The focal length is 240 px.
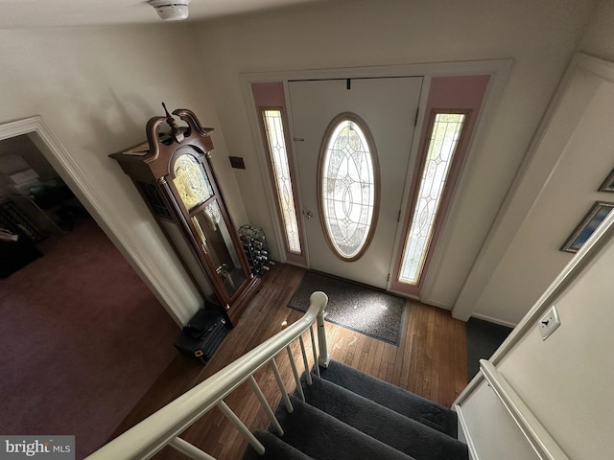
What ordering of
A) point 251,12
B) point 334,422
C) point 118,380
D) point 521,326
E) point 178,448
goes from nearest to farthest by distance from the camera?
point 178,448, point 521,326, point 334,422, point 251,12, point 118,380

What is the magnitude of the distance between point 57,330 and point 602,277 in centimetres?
400

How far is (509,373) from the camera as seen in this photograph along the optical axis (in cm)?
105

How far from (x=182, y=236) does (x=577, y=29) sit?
2402 millimetres

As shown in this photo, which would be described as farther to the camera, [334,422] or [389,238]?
[389,238]

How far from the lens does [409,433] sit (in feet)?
4.36

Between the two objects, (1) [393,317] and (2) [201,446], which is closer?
(2) [201,446]

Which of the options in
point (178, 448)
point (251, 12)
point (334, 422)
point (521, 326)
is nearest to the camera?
point (178, 448)

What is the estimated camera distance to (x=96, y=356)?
2.22m

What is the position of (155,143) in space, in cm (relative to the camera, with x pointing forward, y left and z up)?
(135, 85, 49)

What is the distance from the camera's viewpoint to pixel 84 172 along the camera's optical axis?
1.35m

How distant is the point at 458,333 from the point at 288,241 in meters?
1.85

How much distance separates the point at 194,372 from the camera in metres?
2.05

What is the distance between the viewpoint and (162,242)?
6.02ft

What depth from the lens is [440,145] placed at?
5.09ft

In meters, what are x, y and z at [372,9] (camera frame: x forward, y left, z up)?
(1.29, -0.36, 1.20)

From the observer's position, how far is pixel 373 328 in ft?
7.27

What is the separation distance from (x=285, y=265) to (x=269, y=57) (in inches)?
81.5

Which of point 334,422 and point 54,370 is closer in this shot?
point 334,422

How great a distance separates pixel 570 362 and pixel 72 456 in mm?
2848

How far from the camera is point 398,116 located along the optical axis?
1.55m

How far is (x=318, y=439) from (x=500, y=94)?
78.6 inches

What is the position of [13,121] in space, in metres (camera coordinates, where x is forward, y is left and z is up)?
(1.09, 1.33, 0.50)
